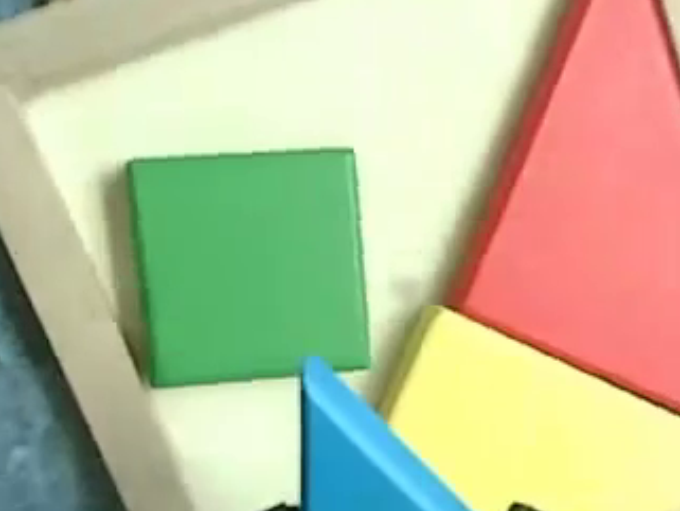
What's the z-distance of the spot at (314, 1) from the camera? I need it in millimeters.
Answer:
Somewhere near 154 millimeters.
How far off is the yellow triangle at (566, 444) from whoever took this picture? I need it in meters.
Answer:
0.157 meters or so.
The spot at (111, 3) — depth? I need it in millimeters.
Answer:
Close to 144 millimeters.
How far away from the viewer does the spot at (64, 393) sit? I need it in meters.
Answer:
0.153 meters, roughly.
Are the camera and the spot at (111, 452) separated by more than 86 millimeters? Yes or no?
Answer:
Yes.
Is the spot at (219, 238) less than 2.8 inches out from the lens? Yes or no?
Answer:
No.
